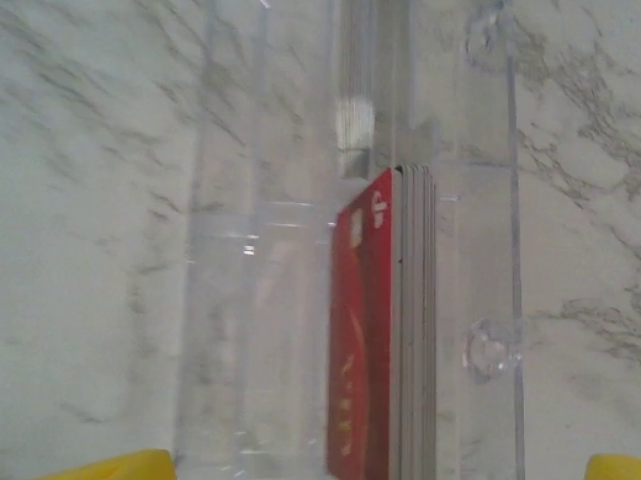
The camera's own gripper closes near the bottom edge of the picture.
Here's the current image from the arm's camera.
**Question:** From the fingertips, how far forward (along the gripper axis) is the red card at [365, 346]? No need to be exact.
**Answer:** Counting only the direction the gripper points, the red card at [365, 346] is ahead of the jaw tips by 5 centimetres.

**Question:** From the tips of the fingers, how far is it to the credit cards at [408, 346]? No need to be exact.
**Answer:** The distance from the fingertips to the credit cards at [408, 346] is 3 centimetres.

